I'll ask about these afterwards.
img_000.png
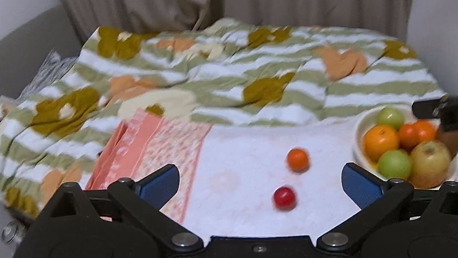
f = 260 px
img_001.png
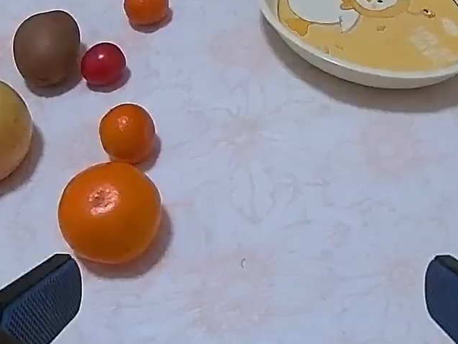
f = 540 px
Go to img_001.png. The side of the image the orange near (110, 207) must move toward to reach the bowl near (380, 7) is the right.
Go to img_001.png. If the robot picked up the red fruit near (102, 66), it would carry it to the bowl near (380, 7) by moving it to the right in the frame.
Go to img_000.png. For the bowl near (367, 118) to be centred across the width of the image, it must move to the left.
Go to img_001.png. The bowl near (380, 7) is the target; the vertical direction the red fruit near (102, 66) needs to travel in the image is up.
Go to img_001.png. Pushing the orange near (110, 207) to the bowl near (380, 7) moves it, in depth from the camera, farther
